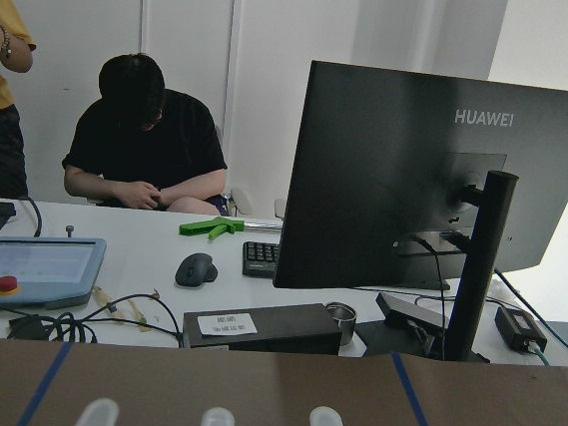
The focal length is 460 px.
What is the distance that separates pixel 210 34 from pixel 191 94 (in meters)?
0.301

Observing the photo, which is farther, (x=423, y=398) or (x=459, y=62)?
(x=459, y=62)

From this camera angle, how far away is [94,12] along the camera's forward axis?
210.8 cm

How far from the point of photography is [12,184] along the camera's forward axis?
1.509 m

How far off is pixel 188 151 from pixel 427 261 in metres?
1.105

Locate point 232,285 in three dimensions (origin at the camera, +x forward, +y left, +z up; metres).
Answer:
(0.907, 0.102, -0.143)

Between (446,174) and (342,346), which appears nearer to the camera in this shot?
(446,174)

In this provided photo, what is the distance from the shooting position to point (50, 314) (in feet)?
2.460

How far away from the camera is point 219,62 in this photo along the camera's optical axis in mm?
2248

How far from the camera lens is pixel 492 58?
1.702 metres

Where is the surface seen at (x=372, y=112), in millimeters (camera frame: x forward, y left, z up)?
(576, -111, 126)

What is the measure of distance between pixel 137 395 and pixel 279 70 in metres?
2.030

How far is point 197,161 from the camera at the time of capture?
1.645 m

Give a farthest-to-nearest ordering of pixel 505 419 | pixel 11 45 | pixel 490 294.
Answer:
1. pixel 11 45
2. pixel 490 294
3. pixel 505 419

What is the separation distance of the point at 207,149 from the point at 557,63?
1.345 meters

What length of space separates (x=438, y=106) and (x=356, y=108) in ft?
0.391

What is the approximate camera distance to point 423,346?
2.389ft

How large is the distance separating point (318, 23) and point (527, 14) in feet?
3.078

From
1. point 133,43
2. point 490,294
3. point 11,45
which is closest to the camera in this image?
point 490,294

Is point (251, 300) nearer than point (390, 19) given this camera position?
Yes

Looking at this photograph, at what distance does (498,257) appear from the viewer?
783 mm

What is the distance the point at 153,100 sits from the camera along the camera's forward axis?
4.953 feet

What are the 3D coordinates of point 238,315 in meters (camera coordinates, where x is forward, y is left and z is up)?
(0.700, 0.070, -0.156)
